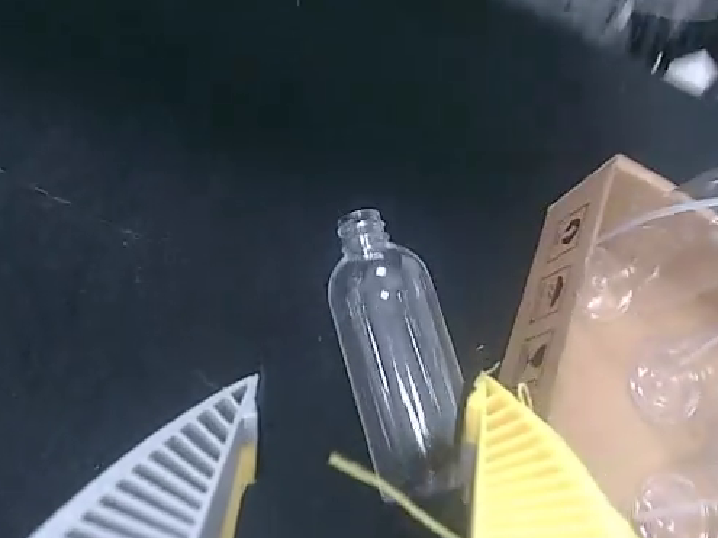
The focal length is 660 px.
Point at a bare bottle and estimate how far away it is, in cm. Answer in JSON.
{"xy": [393, 363], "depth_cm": 23.4}
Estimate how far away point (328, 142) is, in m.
0.296
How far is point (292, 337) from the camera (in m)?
0.266
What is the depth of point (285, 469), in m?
0.251
